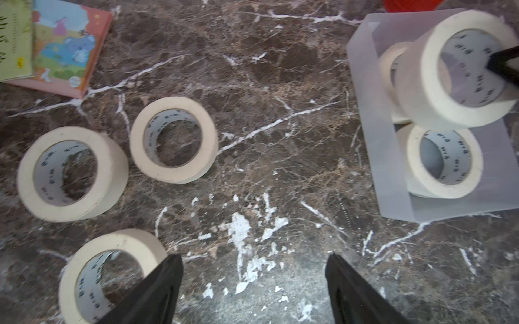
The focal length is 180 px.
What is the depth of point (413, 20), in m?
0.286
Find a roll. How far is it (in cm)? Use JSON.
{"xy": [46, 200], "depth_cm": 22.9}
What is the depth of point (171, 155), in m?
0.282
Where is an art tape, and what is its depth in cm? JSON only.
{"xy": [85, 305], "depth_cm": 22.1}
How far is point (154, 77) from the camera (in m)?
0.300
